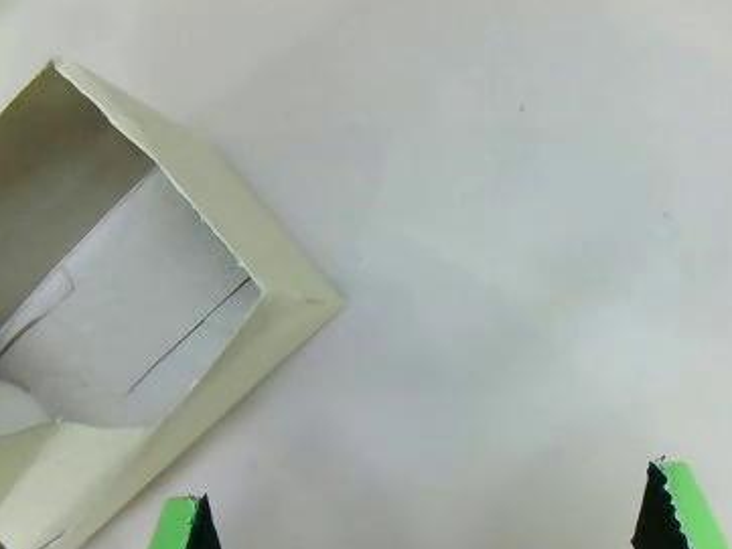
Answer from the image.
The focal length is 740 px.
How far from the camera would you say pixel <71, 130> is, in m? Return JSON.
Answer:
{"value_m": 0.200}
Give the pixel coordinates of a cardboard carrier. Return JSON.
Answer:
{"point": [104, 325]}
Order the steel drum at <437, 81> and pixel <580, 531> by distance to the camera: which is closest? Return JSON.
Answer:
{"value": null}
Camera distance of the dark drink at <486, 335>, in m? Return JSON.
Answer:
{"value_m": null}
